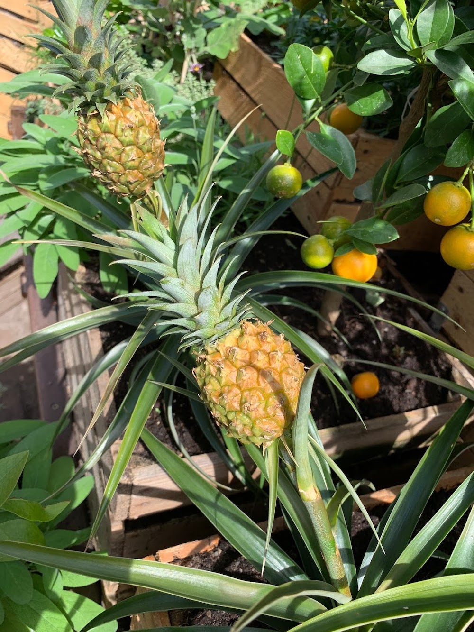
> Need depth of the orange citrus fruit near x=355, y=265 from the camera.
54.5 centimeters
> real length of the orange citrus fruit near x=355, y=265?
4.0 centimeters
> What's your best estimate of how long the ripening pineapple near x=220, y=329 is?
19.7 centimeters
